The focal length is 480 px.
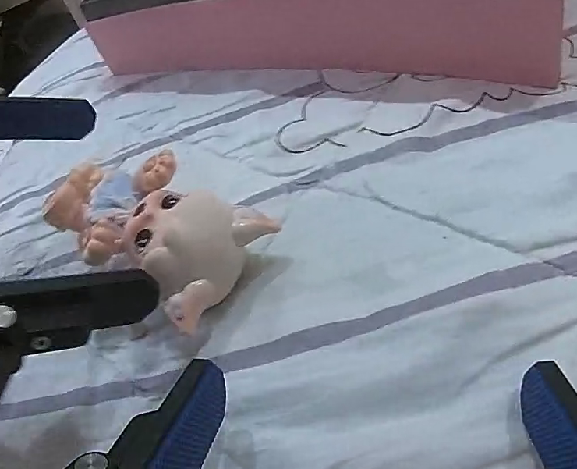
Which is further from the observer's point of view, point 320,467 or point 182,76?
point 182,76

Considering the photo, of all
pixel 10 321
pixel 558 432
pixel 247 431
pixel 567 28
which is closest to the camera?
pixel 558 432

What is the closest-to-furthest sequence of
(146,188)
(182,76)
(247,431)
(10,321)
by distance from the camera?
(10,321), (247,431), (146,188), (182,76)

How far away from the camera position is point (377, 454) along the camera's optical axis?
0.366 ft

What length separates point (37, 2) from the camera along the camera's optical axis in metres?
1.24

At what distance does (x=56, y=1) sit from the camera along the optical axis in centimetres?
130.1

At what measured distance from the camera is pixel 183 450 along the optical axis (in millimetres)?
92

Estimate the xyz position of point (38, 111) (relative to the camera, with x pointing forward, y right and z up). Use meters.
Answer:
(0.182, -0.109, 0.052)

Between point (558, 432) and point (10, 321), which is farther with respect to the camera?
point (10, 321)

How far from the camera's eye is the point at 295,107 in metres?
0.21

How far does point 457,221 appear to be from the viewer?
14.9 cm

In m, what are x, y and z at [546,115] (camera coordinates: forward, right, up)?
(0.165, 0.099, 0.048)

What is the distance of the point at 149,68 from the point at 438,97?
189 mm

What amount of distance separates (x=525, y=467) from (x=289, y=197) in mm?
123

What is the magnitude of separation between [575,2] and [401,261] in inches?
7.53

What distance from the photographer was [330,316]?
14.2 cm

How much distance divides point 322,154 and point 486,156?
64 millimetres

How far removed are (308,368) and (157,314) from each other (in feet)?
0.20

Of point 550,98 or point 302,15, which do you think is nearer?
point 550,98

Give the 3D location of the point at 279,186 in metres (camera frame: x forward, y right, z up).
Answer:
(0.186, -0.004, 0.019)

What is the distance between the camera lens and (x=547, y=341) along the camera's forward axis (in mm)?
114

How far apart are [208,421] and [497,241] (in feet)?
0.33

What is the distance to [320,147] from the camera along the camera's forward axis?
191mm
